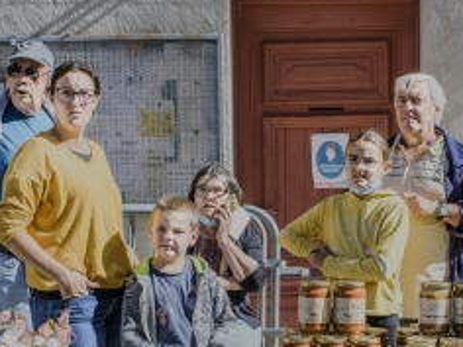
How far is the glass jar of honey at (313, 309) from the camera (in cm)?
404.7
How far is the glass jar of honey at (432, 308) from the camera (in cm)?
408.6
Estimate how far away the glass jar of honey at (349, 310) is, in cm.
404.7
